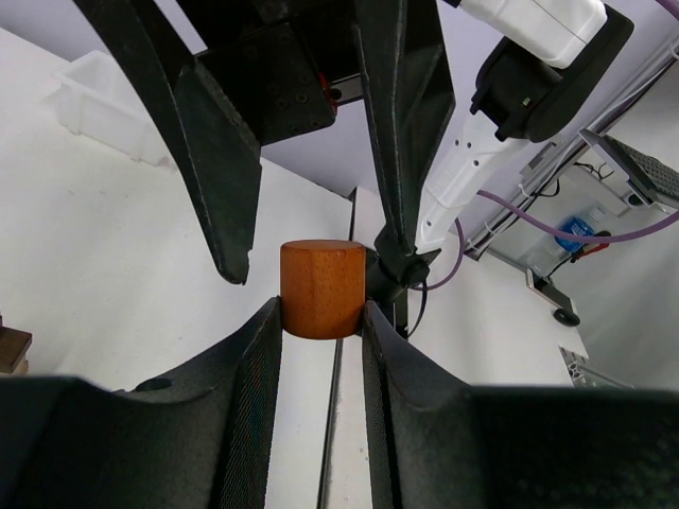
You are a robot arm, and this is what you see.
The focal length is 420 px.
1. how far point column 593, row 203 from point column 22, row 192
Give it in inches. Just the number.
41.4
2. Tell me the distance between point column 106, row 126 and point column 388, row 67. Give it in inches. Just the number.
24.1
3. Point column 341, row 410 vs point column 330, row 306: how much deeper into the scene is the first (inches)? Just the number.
15.1
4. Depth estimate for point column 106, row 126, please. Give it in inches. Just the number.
23.7
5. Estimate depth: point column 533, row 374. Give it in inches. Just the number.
30.8
